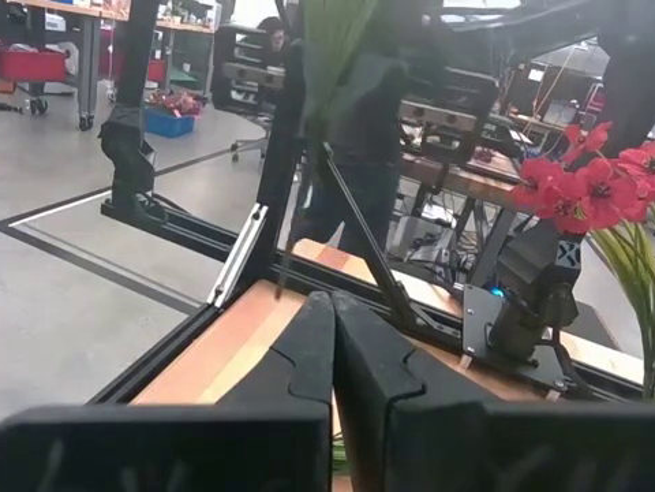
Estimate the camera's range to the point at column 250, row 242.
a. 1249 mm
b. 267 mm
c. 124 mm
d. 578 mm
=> d
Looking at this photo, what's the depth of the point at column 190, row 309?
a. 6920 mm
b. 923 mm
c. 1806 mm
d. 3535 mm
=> c
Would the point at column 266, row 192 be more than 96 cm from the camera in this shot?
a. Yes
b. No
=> b
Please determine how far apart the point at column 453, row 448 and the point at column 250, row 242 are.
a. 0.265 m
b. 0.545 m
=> b
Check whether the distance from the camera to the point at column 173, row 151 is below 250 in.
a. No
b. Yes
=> b
